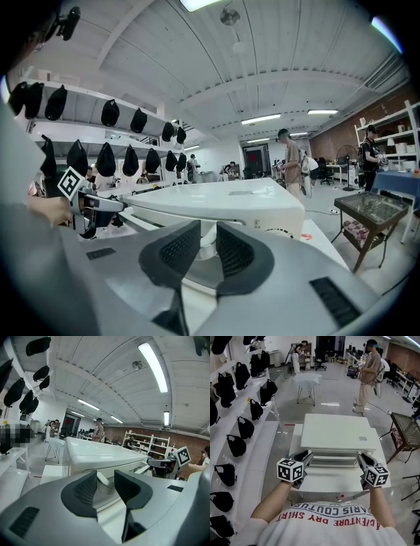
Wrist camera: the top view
Input: Is distance camera to the handle at (208, 248) smaller than 0.56 ft? Write 1 for yes and 0 for no.
Output: 1
Input: Work out how far the point at (206, 123) is from the camera's viewpoint. Report lengths in feet. Tell me briefly.
Output: Roughly 11.3 ft.
Input: does the toaster oven at (223, 200) sit closer to the lens than the point at (137, 144) does
Write 1 for yes and 0 for no.
Output: 1
Input: Depth to the point at (258, 134), please. Report lengths in feet. Tell me briefly.
Output: The depth is 14.4 ft.
Input: Is the gap between the camera and the point at (172, 183) smaller than 3 ft? Write 1 for yes and 0 for no.
Output: 0
Input: Depth reading at the point at (146, 133) (feet)? Tell me briefly.
Output: Depth: 4.8 ft.
Input: Give me the range from the camera to the point at (194, 121). Report lengths in feet. Tell me briefly.
Output: About 9.4 ft.
Input: Estimate the camera's range to the point at (299, 132). Report lengths in feet. Tell me briefly.
Output: The depth is 12.0 ft.
